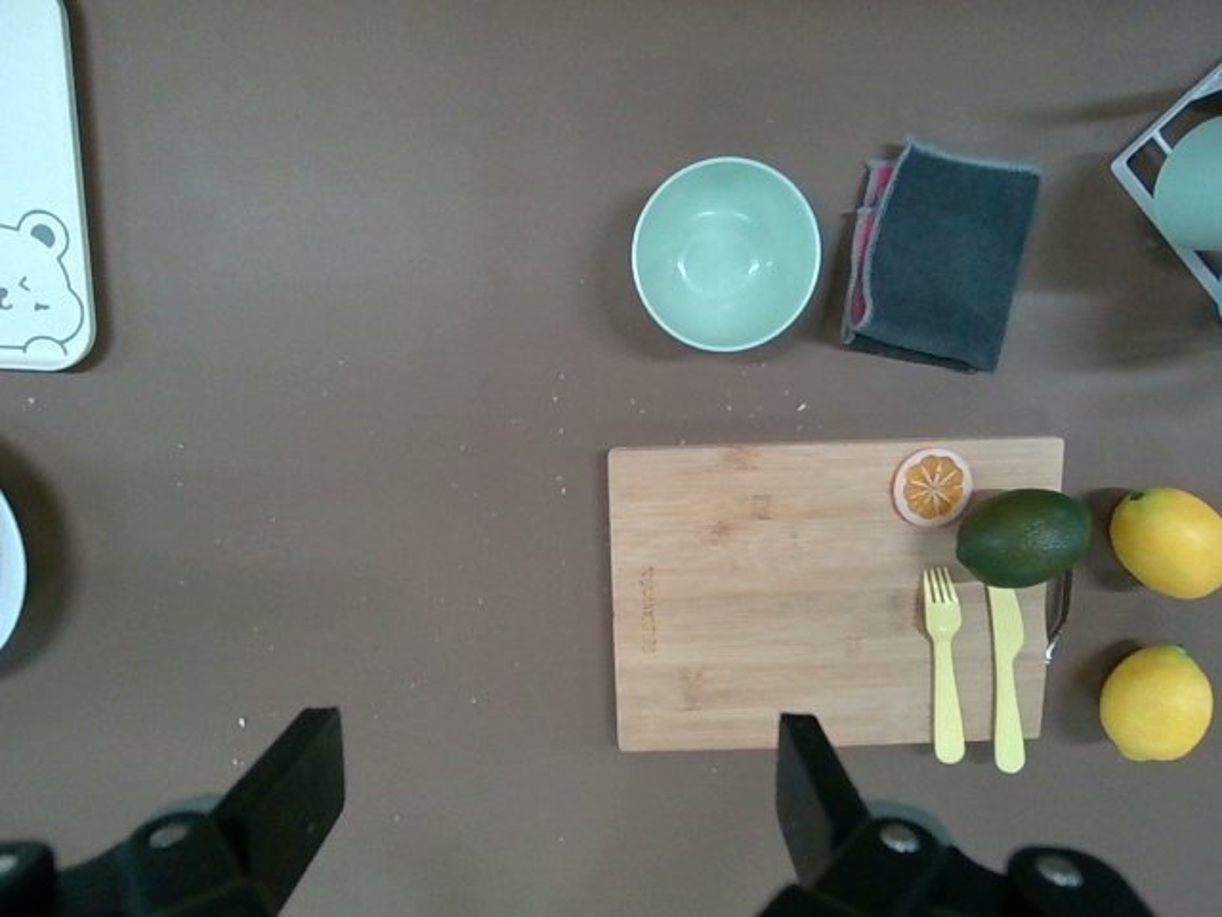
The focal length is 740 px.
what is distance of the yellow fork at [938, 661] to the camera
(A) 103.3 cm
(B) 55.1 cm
(B)
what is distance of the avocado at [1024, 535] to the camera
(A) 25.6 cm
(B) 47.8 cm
(B)
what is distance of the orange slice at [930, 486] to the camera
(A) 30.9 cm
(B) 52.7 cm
(B)
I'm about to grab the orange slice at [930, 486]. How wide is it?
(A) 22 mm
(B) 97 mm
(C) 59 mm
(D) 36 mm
(C)
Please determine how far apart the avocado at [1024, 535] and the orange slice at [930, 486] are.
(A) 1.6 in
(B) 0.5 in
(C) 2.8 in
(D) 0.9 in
(C)
